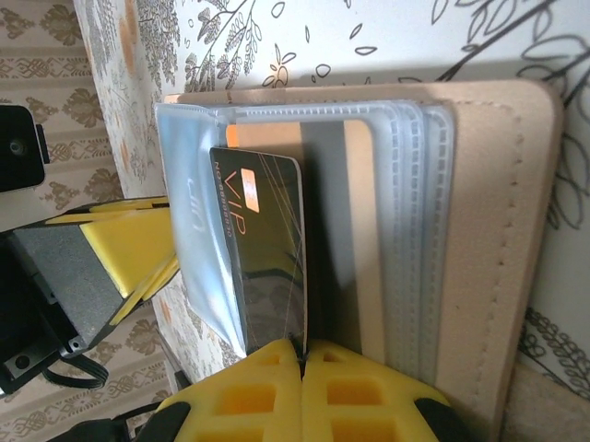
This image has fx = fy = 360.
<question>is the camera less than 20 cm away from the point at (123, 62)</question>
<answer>No.</answer>
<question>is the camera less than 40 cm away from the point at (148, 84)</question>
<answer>Yes.</answer>
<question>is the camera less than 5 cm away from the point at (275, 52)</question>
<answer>No.</answer>
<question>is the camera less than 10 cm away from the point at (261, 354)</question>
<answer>Yes.</answer>
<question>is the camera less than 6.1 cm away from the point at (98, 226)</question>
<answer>No.</answer>
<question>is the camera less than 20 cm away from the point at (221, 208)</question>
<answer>Yes.</answer>
